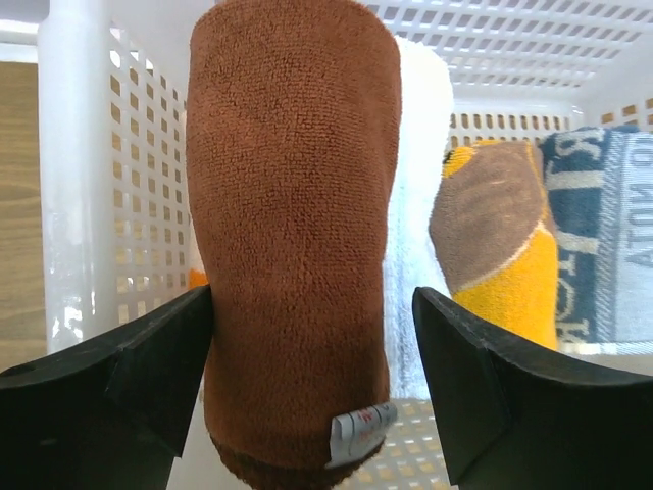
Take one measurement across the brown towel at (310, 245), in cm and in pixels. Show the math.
True size: about 5.8 cm
Endpoints: (199, 245), (384, 245)
Size in the image = 384 - 199 = 185 px
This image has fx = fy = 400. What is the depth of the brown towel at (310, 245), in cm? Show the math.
Distance = focal length * true size / size in the image = 400 * 5.8 / 185 = 12.5 cm
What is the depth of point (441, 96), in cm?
19.8
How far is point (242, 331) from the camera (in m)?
0.118
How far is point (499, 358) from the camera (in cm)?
8.0
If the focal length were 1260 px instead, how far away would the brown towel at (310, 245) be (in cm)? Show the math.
Distance = focal length * true size / size in the image = 1260 * 5.8 / 185 = 39.5 cm
